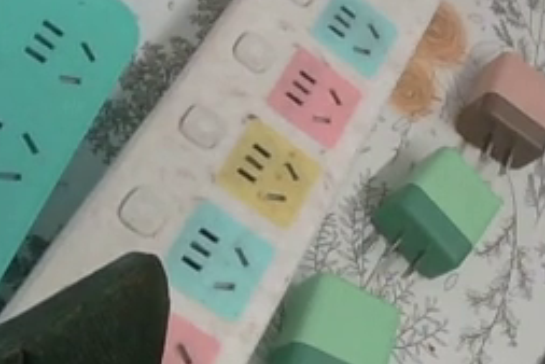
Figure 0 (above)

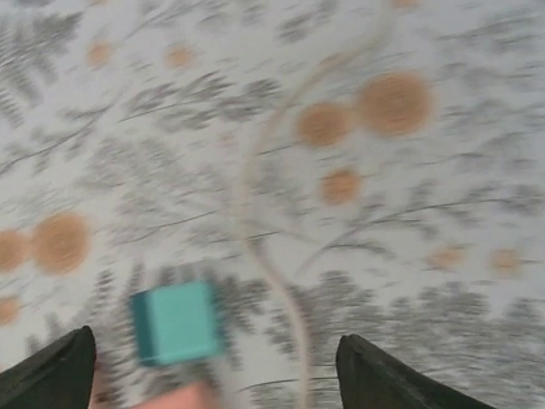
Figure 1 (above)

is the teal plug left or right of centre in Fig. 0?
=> right
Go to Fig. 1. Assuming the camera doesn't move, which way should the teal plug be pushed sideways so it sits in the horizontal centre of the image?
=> right
